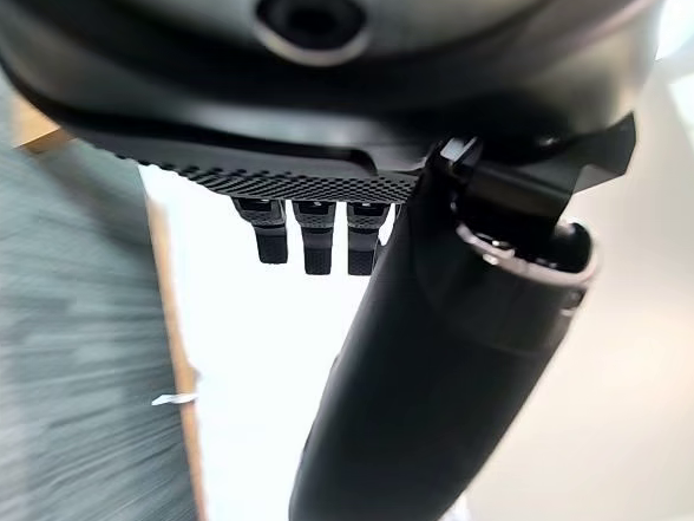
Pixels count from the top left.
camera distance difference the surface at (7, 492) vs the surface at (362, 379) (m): 0.496
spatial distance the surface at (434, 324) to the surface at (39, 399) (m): 0.866
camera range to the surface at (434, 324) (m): 0.065
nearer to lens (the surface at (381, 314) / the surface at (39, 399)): surface at (381, 314)
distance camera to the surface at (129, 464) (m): 0.780
